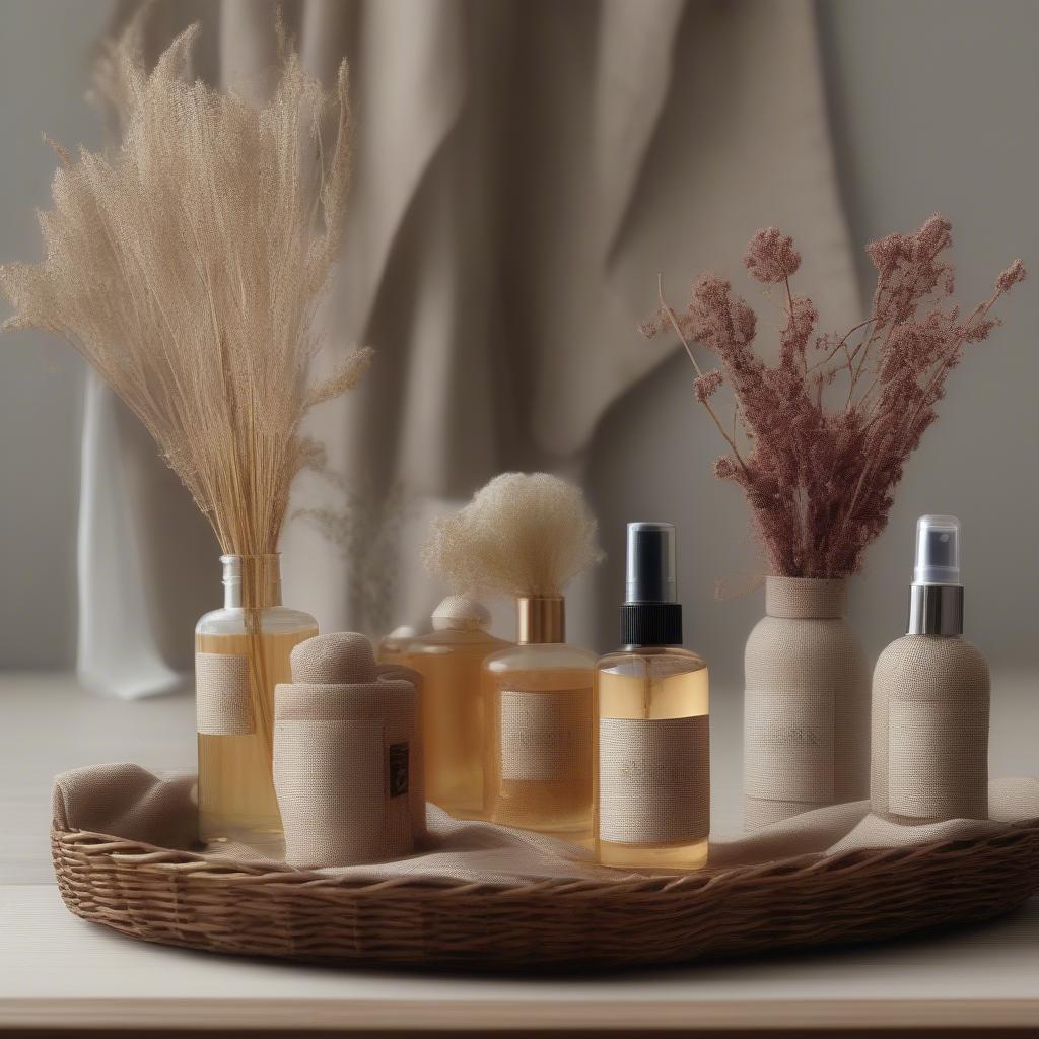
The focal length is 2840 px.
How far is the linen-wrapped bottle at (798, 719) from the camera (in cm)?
125.9
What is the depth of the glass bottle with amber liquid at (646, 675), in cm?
119.3
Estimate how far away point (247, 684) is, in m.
1.276
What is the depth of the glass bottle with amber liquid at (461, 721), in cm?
130.2
